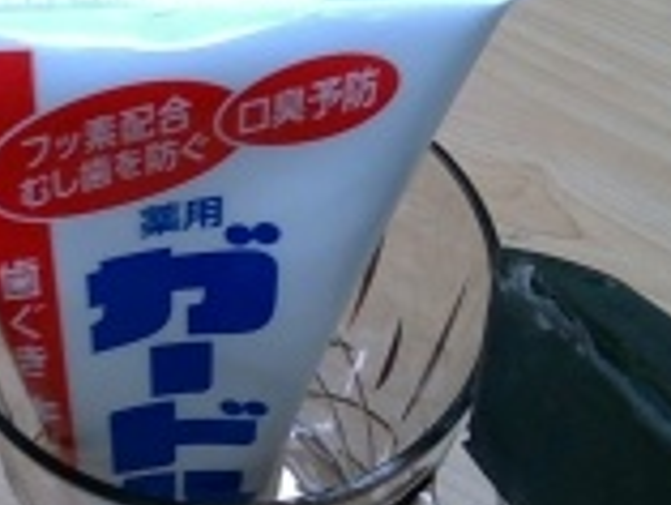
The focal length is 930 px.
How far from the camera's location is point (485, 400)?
4.18 inches

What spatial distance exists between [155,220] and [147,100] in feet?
0.043

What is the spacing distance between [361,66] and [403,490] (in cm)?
4.5

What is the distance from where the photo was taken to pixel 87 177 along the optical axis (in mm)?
84

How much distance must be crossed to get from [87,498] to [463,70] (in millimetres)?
64

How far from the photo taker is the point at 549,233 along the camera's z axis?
27.1 centimetres

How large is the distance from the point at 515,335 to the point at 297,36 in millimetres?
39

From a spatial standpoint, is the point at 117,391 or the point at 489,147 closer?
the point at 117,391

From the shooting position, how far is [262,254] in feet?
0.304

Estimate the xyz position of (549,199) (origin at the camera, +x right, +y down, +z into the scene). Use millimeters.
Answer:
(58, -15, 280)

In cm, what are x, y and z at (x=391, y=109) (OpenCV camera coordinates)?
(0.4, -1.3, 8.6)

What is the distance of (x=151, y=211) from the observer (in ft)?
0.288

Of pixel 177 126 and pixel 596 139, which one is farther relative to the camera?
pixel 596 139

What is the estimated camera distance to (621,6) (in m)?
0.338

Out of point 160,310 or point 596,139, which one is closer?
point 160,310

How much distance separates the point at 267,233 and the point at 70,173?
2.0 cm

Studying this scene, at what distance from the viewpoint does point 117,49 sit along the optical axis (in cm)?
7.8

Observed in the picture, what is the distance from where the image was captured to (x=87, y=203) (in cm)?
8.6

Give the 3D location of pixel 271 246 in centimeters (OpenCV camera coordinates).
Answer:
(-0.7, -0.1, 9.2)

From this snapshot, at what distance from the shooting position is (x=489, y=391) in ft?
0.342
